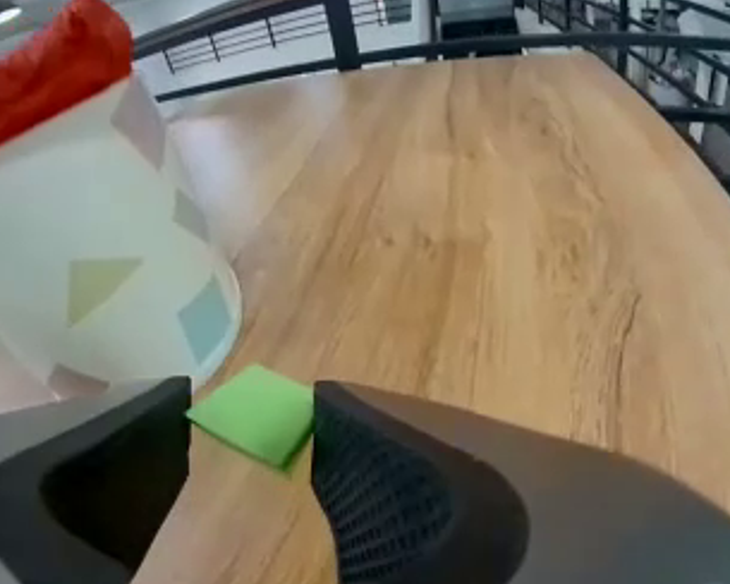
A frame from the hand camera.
Input: Estimate, in the real 3D scene, the distance from the spot at pixel <501, 27> to the spot at pixel <3, 44>.
A) 502.8 centimeters
B) 318.9 centimeters
C) 792.8 centimeters
Output: C
Input: Which is closest to the camera between the spot at pixel <527, 41> and the spot at pixel <269, 77>?
A) the spot at pixel <269, 77>
B) the spot at pixel <527, 41>
Output: B
Input: Compared with the spot at pixel <3, 44>, is the spot at pixel <240, 41> closer to the camera?
A) No
B) Yes
Output: A
Input: What's the distance to the spot at pixel <501, 27> from the camera position?
A) 688.5 centimeters
B) 1505.9 centimeters
C) 465.6 centimeters
D) 1018.3 centimeters
Output: C
